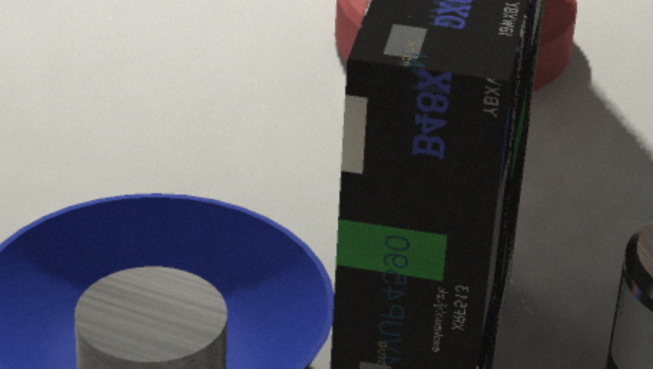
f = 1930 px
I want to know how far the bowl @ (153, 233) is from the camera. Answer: 0.88 m.
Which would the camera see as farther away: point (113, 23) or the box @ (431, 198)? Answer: Point (113, 23).
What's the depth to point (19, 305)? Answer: 0.84 m.
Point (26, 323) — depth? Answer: 0.84 m.
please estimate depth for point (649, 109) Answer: 1.03 m.
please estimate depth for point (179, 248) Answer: 0.88 m.
